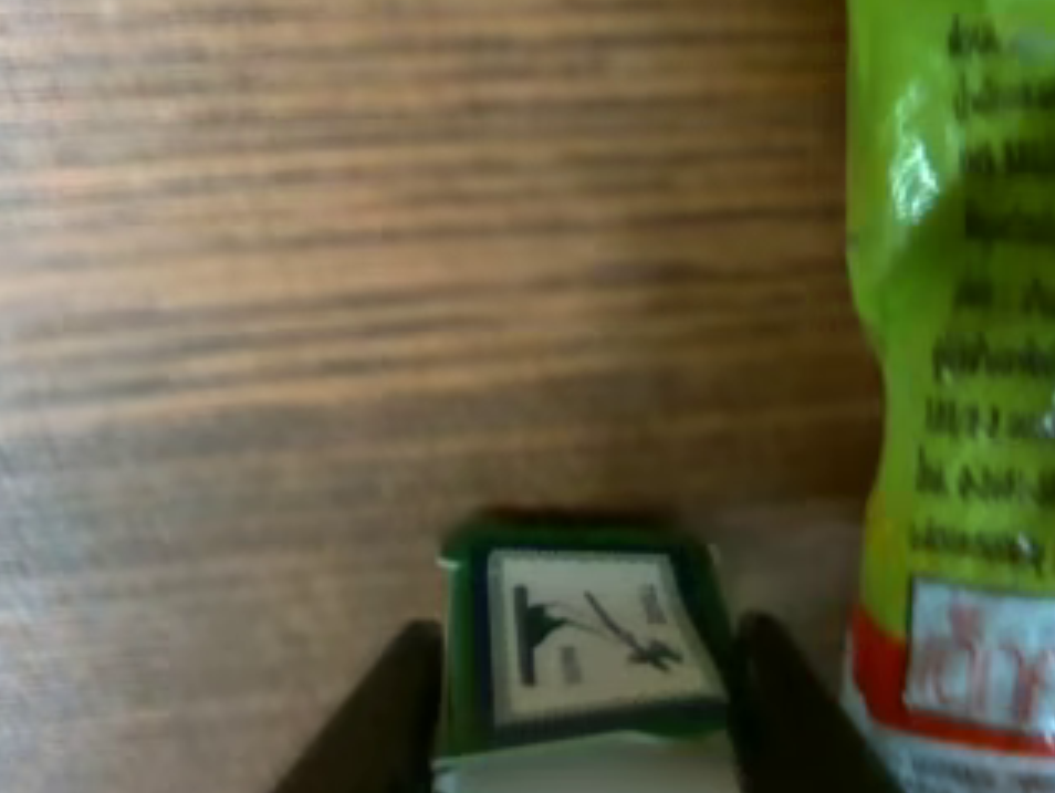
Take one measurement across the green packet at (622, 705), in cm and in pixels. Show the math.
Physical span ~ 2.1 cm
Endpoints: (446, 705), (728, 705)
Apparent span = 728 - 446 = 282 px
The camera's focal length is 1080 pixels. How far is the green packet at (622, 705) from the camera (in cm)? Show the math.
Distance = focal length * physical span / apparent span = 1080 * 2.1 / 282 = 8.0 cm
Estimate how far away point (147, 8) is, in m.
0.084
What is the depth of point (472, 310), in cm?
9.7
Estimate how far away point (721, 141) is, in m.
0.095
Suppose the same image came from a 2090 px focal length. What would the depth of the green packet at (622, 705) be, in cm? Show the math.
Distance = focal length * physical span / apparent span = 2090 * 2.1 / 282 = 15.6 cm
